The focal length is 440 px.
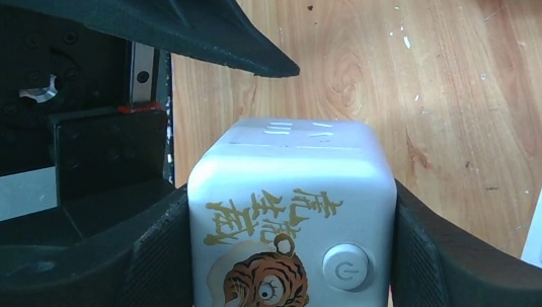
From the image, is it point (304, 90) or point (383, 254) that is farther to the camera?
point (304, 90)

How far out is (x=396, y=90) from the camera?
27.0 centimetres

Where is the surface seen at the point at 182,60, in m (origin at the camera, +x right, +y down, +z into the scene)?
(-0.077, -0.083, 0.392)

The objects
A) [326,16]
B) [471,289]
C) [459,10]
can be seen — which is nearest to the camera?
[471,289]

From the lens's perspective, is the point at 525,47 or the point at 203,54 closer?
the point at 203,54

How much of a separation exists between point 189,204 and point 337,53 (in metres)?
0.21

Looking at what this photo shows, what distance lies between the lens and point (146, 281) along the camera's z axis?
0.10 metres

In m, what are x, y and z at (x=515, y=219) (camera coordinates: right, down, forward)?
(0.129, 0.035, 0.221)

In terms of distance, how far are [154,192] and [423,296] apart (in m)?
0.16

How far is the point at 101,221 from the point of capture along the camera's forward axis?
0.20 meters

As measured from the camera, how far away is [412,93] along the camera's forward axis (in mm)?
263

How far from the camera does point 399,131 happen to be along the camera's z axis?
26.5 centimetres

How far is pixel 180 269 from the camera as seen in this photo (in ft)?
0.40

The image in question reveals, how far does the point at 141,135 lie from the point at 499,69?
19.6cm

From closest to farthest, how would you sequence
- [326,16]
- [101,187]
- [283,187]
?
[283,187] → [101,187] → [326,16]

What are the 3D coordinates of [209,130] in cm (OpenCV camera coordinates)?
(-4.9, -1.9, 36.0)

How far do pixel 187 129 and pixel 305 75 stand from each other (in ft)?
0.39

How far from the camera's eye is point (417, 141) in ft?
0.84

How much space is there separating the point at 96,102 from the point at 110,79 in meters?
0.01

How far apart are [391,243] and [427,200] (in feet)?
0.47

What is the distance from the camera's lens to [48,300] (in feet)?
0.21

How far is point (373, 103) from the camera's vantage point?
278 millimetres

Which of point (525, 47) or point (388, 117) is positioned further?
point (388, 117)
